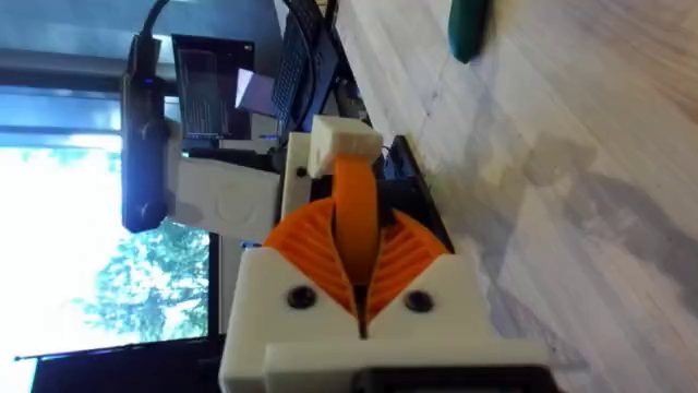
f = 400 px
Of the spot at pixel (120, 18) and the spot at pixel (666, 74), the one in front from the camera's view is the spot at pixel (666, 74).
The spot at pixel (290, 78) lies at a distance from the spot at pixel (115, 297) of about 252.1 centimeters.
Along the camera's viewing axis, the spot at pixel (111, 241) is 297.5 centimeters out.
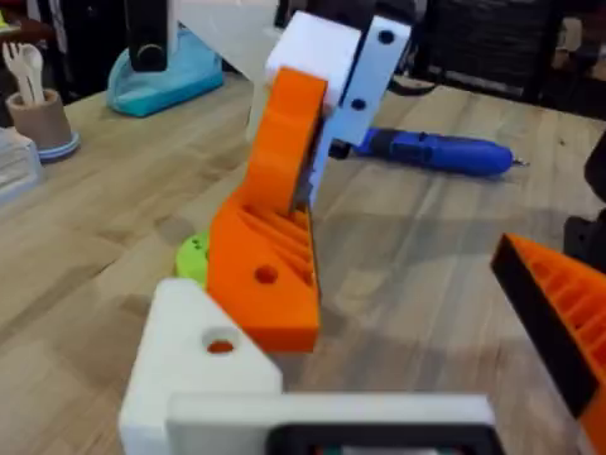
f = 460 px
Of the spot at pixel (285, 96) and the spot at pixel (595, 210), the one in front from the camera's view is the spot at pixel (285, 96).
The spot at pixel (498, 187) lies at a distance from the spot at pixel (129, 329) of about 47.4 centimeters.
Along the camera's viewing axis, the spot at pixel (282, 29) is 24.9 centimeters out.
